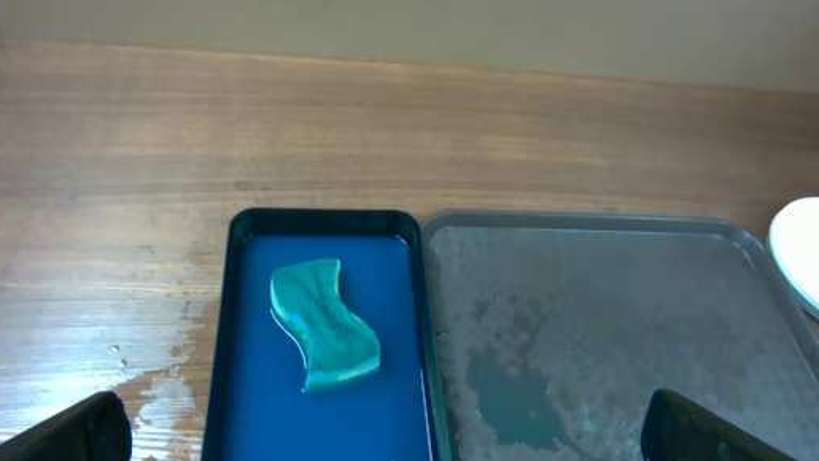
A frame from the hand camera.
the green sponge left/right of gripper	left
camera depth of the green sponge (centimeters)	45.0
